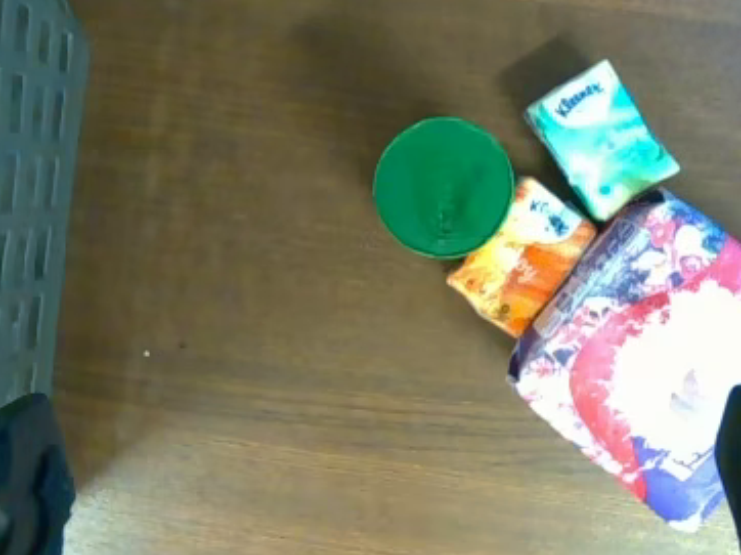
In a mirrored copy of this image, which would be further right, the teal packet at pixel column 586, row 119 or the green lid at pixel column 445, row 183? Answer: The green lid.
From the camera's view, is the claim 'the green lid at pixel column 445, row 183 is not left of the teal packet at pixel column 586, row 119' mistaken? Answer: Yes.
